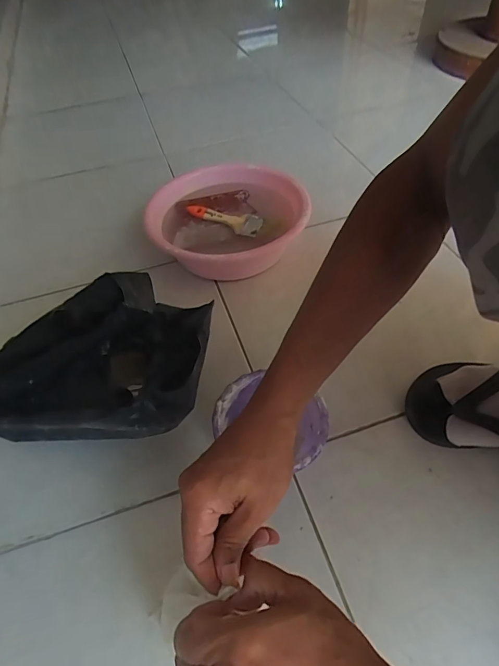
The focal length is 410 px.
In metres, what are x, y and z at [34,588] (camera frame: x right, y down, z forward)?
(-0.220, 0.261, 0.417)

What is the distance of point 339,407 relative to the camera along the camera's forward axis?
20.41 inches

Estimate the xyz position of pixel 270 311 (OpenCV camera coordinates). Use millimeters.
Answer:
(35, -36, 679)

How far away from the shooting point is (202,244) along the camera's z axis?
68.6 cm

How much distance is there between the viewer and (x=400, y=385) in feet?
1.75

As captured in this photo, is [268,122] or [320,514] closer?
[320,514]

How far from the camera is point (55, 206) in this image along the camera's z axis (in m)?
0.96

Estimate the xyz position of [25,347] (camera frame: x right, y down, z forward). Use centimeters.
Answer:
(-25.9, 1.7, 47.3)

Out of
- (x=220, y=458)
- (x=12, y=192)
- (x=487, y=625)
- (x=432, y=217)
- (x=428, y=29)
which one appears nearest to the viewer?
(x=220, y=458)

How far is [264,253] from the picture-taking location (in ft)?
2.04

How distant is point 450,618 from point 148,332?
41.5 centimetres

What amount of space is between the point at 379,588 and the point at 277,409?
247mm

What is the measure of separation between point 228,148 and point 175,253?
63.1cm

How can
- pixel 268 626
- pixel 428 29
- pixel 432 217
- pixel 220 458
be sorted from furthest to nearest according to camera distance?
pixel 428 29, pixel 432 217, pixel 220 458, pixel 268 626

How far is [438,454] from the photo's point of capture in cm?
48.0

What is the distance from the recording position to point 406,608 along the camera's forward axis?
1.283ft

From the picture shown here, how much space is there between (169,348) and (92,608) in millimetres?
271

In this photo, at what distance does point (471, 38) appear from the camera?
1.13 meters

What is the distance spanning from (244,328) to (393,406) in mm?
261

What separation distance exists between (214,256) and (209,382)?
185 mm

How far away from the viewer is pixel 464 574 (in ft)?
1.35

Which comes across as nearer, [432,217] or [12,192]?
[432,217]

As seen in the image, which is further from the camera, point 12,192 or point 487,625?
point 12,192
